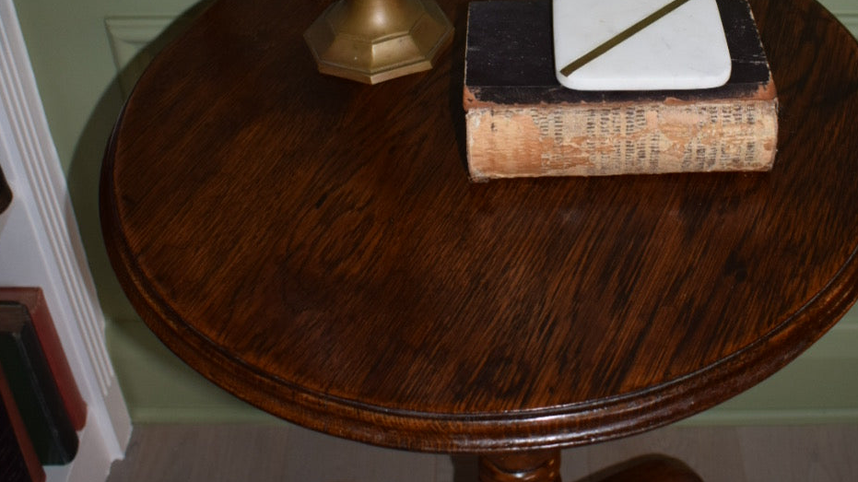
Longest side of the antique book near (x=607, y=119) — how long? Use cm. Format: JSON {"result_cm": 20.3}
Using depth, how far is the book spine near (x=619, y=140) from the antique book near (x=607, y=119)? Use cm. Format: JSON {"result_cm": 1.9}
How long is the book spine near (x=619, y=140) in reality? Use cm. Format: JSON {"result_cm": 20.0}
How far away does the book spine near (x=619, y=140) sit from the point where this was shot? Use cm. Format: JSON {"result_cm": 104.1}
